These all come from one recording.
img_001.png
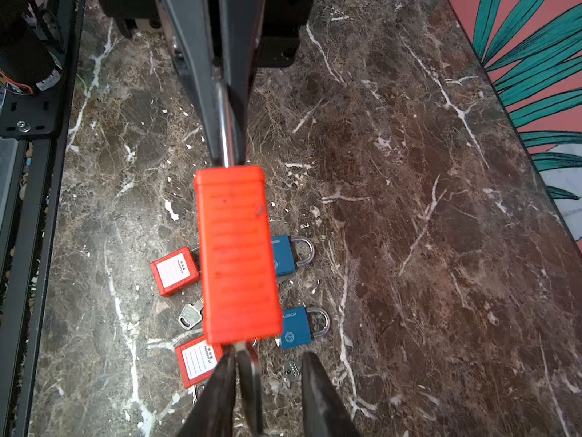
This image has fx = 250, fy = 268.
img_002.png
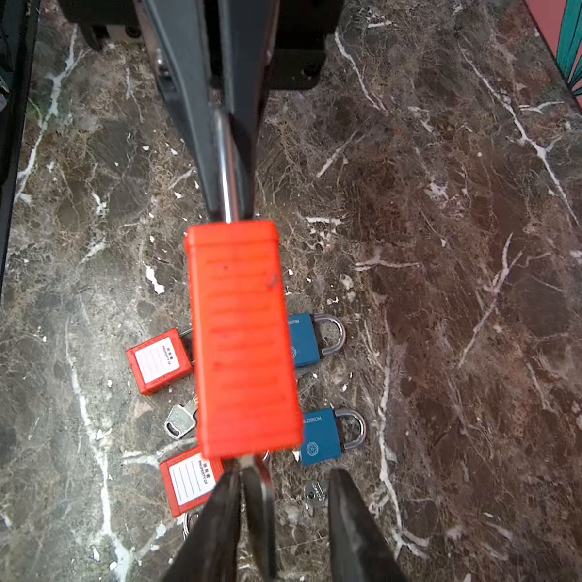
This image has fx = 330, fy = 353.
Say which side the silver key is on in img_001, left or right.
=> Left
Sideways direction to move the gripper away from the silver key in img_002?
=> Right
